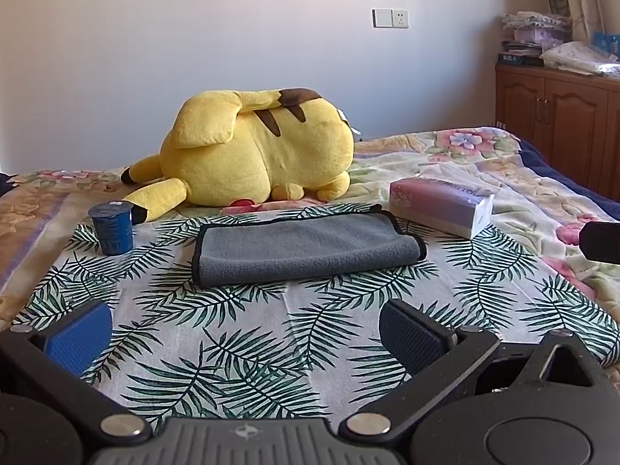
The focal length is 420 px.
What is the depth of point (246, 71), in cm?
171.6
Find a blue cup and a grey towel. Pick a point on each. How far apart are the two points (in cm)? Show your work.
Blue cup: at (112, 219), depth ≈ 56.0 cm
Grey towel: at (327, 247), depth ≈ 54.0 cm
Gap in the image plane ≈ 29.6 cm
Depth gap = 56.0 - 54.0 = 2.0 cm
Distance = sqrt(gap in the image plane^2 + depth gap^2) = sqrt(29.6^2 + 2.0^2) = 29.7 cm
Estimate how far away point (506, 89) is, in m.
1.668
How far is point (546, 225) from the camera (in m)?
0.597
